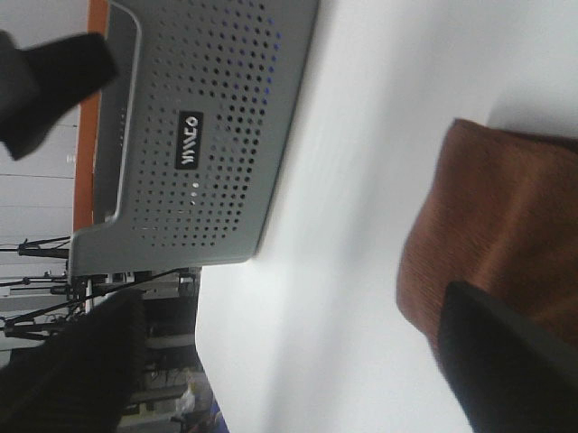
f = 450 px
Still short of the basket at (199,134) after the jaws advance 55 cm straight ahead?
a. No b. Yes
a
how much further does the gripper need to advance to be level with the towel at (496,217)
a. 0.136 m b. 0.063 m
b
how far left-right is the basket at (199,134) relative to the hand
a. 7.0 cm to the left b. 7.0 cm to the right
a
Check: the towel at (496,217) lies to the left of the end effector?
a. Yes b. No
b
